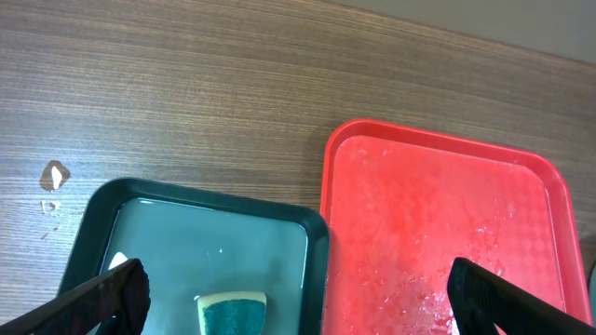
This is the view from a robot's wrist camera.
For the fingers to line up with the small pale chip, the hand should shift 8.3 inches to the left.
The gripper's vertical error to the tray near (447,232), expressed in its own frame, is 5.1 inches down.
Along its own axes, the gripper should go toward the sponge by 2.0 inches to the left and 5.0 inches down.
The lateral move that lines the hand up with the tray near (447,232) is 6.3 inches to the right.
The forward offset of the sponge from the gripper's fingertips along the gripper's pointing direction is 3.4 inches.
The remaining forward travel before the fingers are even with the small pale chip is 6.3 inches.
